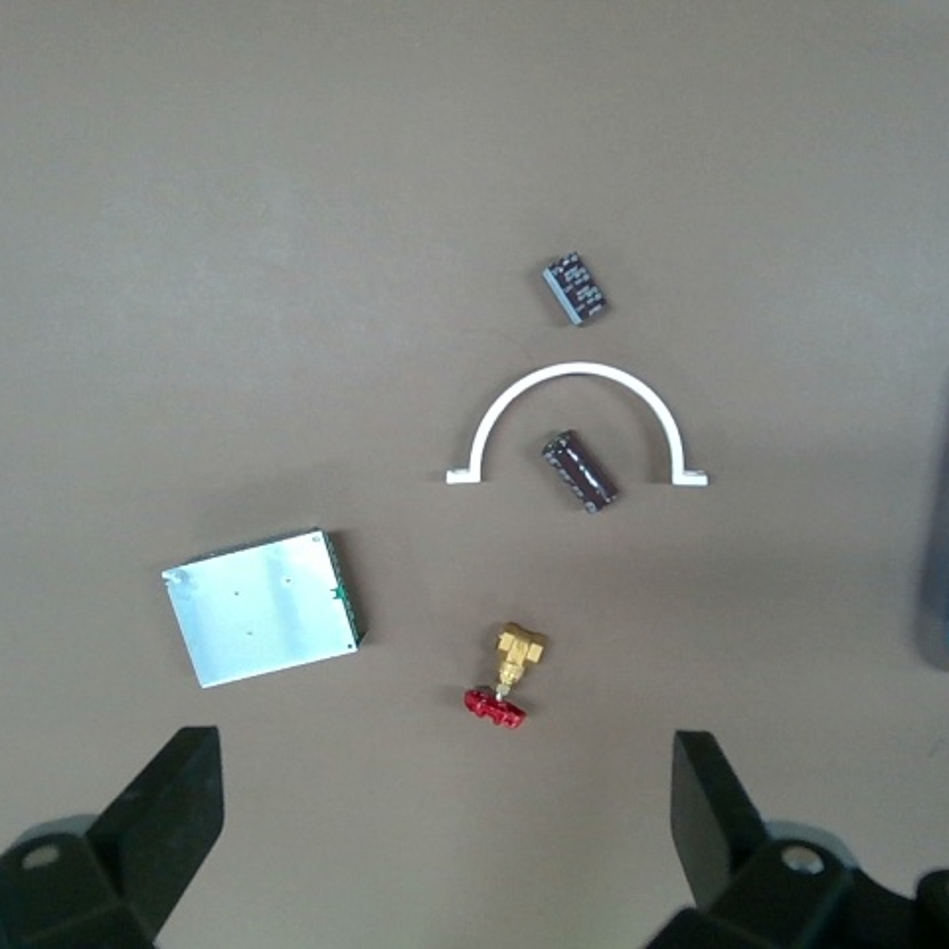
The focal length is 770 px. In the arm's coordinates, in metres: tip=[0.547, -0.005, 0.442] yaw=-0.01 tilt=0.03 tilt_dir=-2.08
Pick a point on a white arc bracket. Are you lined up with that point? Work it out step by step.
White arc bracket: at (459, 475)
Where the gripper would land: (490, 497)
Error right in the image ≈ -0.022 m
Error up in the image ≈ 0.021 m
Image right, in the arm's axes = (cos(yaw), sin(yaw)) = (cos(-0.01), sin(-0.01)) = (1.000, -0.010)
Image up, in the arm's axes = (-sin(yaw), cos(yaw)) = (0.010, 1.000)
Move = error right * image right + error up * image up = -0.022 * (1.000, -0.010) + 0.021 * (0.010, 1.000) = (-0.022, 0.021) m
Target = tip + move = (0.547, -0.005) + (-0.022, 0.021) = (0.525, 0.016) m
Distance to move = sqrt((-0.022)^2 + 0.021^2) = 0.030 m
Lined up (within 0.02 m)? 0.030 >= 0.02, so no
